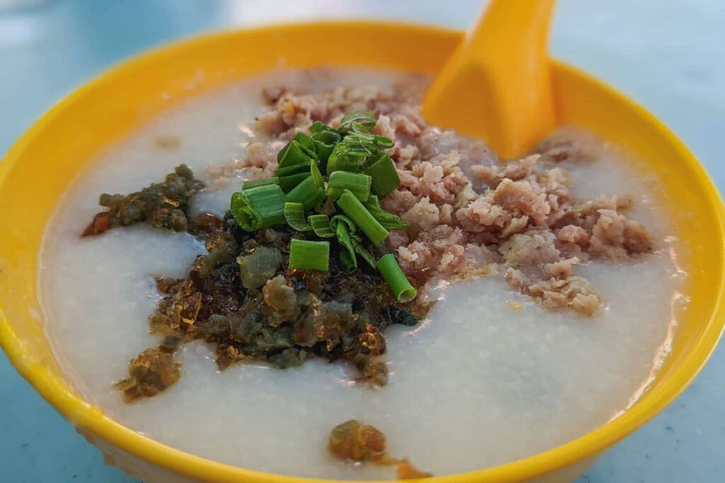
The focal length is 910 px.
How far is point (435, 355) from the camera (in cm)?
18.5
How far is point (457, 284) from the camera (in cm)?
19.9
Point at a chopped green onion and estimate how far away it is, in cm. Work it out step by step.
Location: (362, 217)
Edge pixels: (341, 194), (382, 242)
Size in the image = sqrt((382 - 341)^2 + (242 - 194)^2) = 63 px
True size: about 1.3 cm
Distance = focal length * true size / size in the image = 910 * 1.3 / 63 = 18.8 cm
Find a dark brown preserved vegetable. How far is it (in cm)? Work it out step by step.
Location: (280, 305)
Edge pixels: (158, 283), (415, 322)
Size in the image = sqrt((415 - 158)^2 + (322 - 283)^2) = 260 px
True size: about 5.4 cm
Distance = focal length * true size / size in the image = 910 * 5.4 / 260 = 18.9 cm
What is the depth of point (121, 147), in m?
0.240
